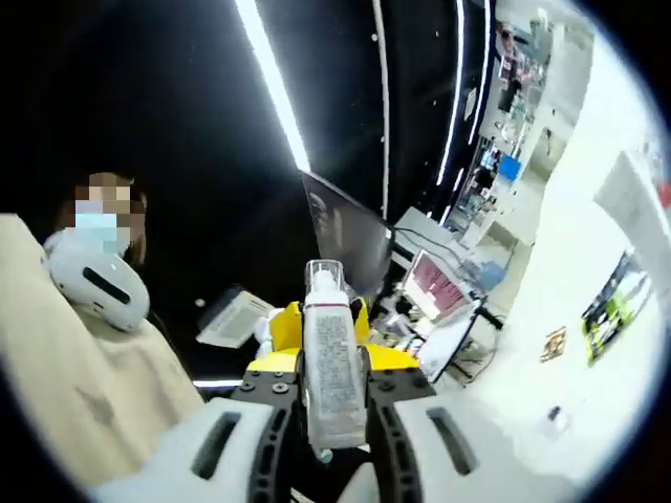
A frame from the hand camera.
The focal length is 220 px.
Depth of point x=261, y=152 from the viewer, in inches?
That's 72.9 inches.
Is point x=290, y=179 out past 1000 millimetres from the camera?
Yes.
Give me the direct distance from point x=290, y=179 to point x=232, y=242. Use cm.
About 93.3 centimetres apart.
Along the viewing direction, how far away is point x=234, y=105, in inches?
That's 54.7 inches.
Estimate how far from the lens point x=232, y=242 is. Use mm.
The depth is 2199 millimetres.
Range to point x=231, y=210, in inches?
It's 78.1 inches away.
